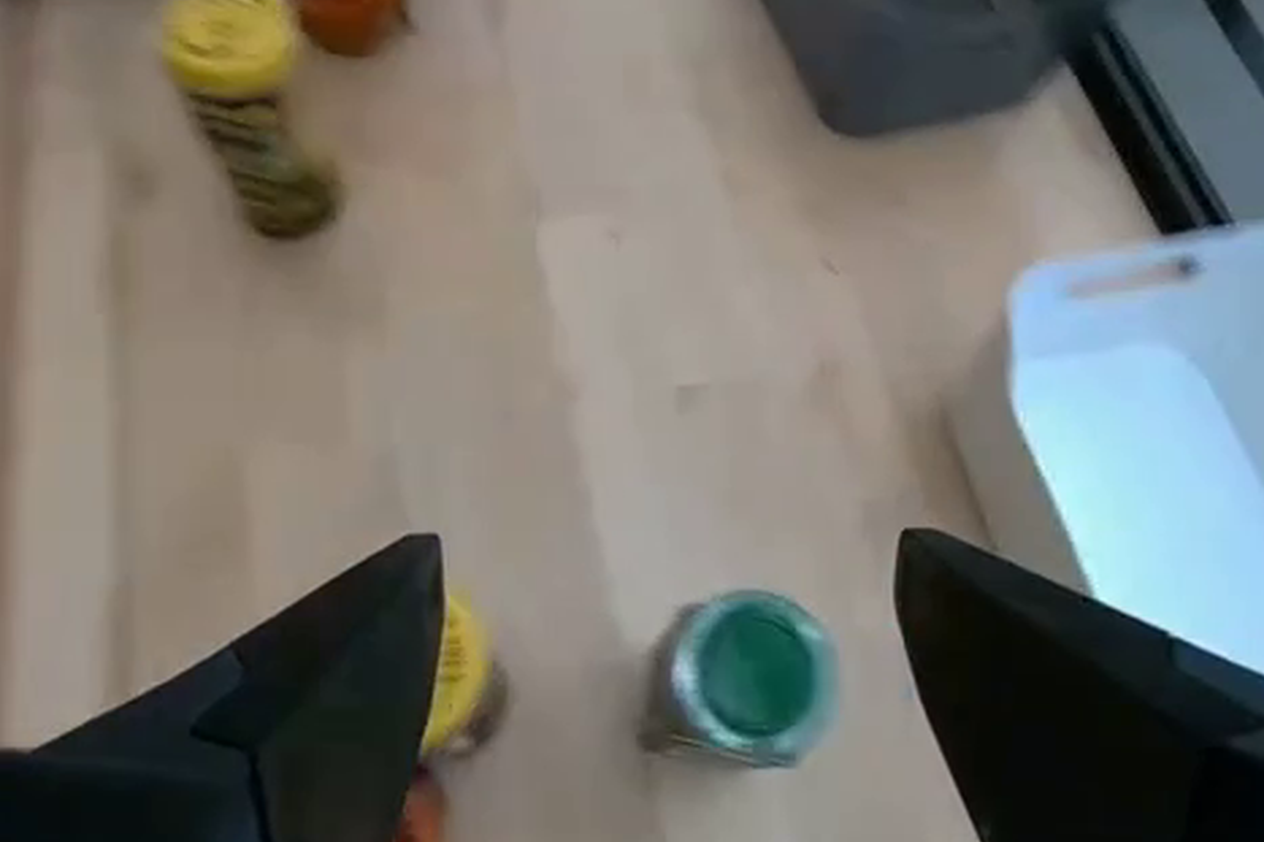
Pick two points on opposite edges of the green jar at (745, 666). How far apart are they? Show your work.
Actual size ≈ 4.5 cm
Edges: (733, 762), (755, 590)
Apparent size = √((755 - 733)² + (762 - 590)²) = 173 px
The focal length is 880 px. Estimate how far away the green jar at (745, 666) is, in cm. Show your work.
Depth = focal length · actual size / apparent size = 880 · 4.5 / 173 = 22.9 cm
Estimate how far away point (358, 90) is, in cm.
44.9
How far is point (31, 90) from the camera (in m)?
0.444
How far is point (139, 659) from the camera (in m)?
0.335
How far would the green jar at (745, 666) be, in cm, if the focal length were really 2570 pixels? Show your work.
Depth = focal length · actual size / apparent size = 2570 · 4.5 / 173 = 66.8 cm
